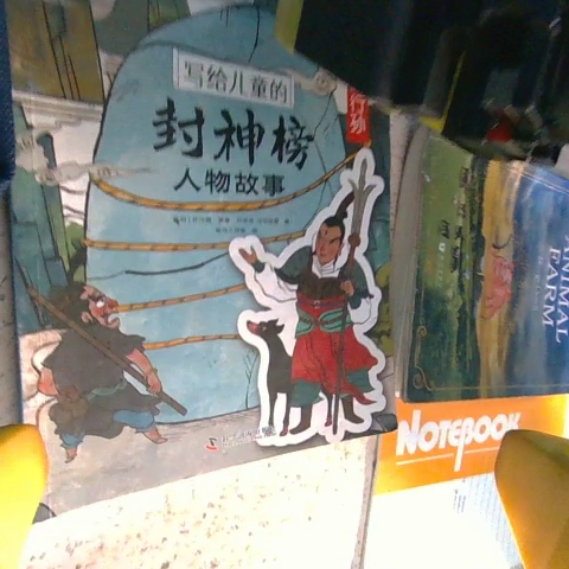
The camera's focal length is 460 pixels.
If the arm reached for the image centre instead of the book cover seen at <512, 240>, which way would it be off from the book cover seen at <512, 240>, left or right?
left
After a pan to centre the book cover seen at <512, 240> that goes twice as far as needed, on which side of centre does the book cover seen at <512, 240> end up, left or right?
left
